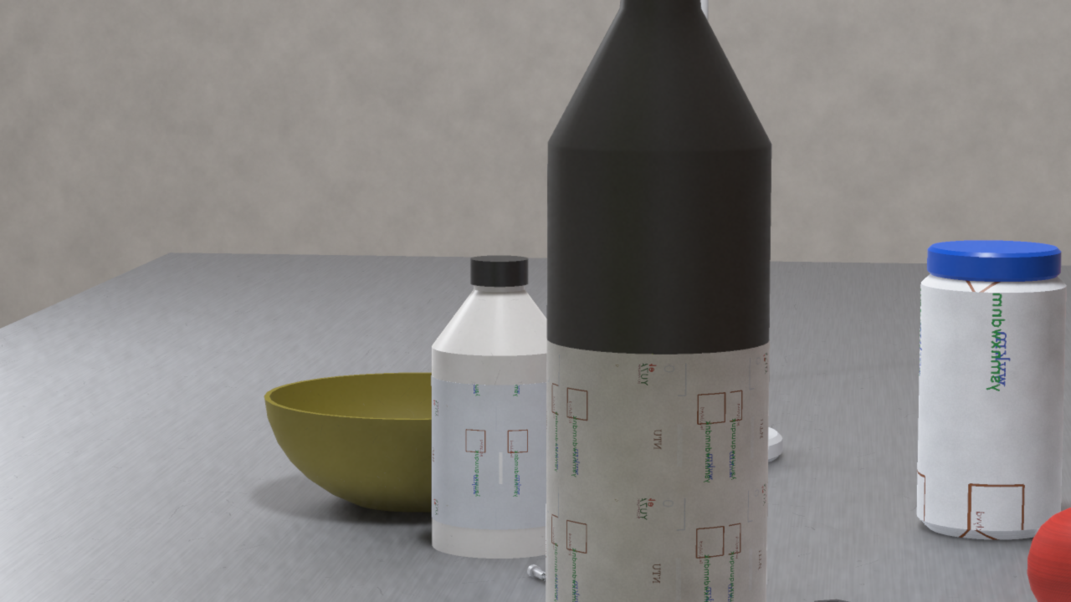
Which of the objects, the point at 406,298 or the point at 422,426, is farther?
the point at 406,298

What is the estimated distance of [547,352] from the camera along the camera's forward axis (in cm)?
115.0

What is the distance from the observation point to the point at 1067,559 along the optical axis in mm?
1307

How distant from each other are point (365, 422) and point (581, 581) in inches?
16.97

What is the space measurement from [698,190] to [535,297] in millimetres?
1465

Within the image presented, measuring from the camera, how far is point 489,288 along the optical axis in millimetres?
1486

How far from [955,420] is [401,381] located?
1.155 ft

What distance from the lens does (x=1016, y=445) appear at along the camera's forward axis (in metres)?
1.519

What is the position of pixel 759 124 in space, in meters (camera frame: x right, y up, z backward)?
(0.087, 0.068, -1.134)

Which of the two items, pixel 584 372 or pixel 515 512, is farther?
pixel 515 512

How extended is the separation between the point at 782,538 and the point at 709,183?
461mm

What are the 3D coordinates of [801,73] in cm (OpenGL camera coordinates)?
(35.6, 30.4, -390.2)

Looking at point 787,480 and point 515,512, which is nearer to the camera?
point 515,512

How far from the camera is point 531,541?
1.484 m

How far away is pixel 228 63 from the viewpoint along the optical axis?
4.192 meters

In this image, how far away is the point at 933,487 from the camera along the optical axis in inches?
60.59

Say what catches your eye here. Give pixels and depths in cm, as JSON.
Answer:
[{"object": "bottle", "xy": [490, 419], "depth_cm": 147.2}]

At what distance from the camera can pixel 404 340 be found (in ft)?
7.503
